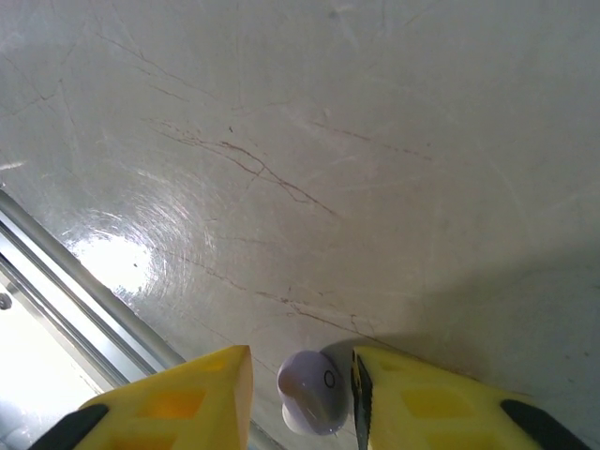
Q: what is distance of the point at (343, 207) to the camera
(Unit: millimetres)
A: It's roughly 76 millimetres from the lens.
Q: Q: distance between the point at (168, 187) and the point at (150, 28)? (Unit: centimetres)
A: 4.0 centimetres
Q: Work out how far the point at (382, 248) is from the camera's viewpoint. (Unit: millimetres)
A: It's roughly 75 millimetres from the lens.
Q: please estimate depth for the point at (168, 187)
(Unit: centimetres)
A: It's roughly 10.3 centimetres from the lens.
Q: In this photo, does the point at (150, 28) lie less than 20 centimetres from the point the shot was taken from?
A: yes
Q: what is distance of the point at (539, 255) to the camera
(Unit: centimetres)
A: I'd say 6.0 centimetres.
